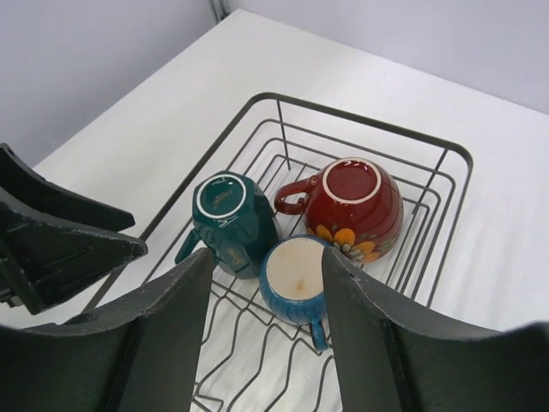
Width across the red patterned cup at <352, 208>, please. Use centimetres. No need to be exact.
approx. 11 centimetres
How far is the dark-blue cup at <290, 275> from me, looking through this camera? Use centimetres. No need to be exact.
approx. 31 centimetres
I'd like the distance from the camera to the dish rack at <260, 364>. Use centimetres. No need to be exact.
approx. 35 centimetres
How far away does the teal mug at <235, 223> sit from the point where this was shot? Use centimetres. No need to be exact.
approx. 30 centimetres
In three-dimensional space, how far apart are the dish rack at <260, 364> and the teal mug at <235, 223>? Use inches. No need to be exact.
approx. 6 inches
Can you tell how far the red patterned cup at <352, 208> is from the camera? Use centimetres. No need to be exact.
approx. 32 centimetres
